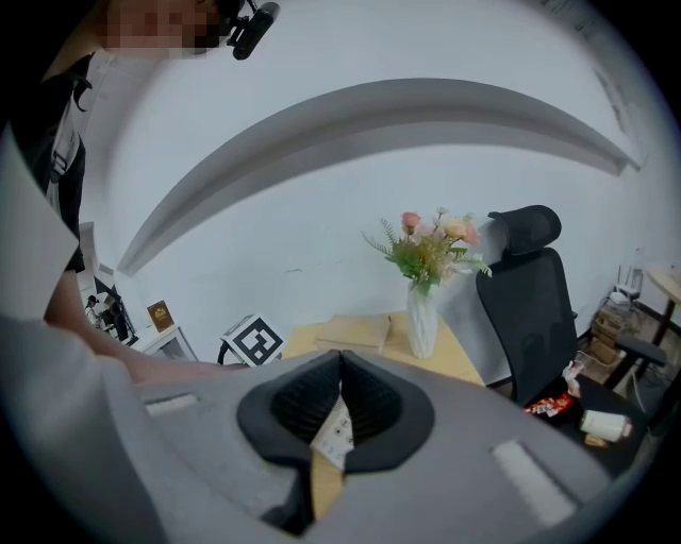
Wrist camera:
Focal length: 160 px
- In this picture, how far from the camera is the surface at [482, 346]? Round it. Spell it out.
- Twenty-four inches.
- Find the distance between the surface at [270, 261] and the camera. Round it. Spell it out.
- Twenty-five inches.
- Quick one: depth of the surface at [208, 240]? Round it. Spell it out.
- Twenty-six inches.
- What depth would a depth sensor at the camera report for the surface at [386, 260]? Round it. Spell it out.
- Twenty-three inches.
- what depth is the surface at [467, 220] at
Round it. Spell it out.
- Ten inches.
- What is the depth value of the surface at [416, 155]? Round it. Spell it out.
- Eighteen inches.
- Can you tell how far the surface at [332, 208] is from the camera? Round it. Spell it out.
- Twenty-two inches.
